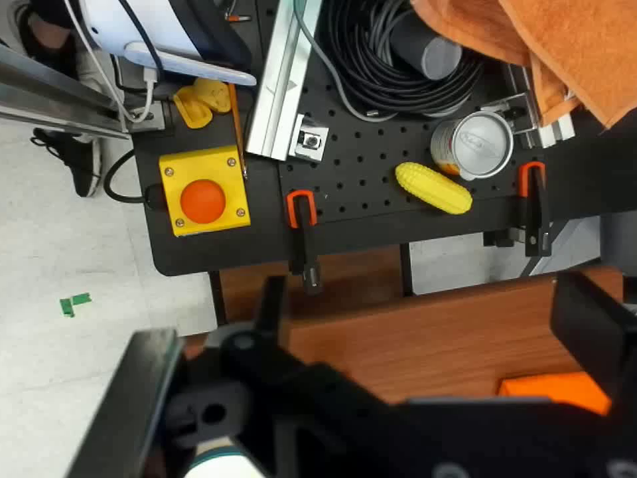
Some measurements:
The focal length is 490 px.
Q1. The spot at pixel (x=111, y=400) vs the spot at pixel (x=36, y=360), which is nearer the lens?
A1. the spot at pixel (x=111, y=400)

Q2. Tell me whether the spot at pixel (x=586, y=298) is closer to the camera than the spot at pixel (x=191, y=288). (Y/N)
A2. Y

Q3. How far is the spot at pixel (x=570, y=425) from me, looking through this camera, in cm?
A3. 8.9cm

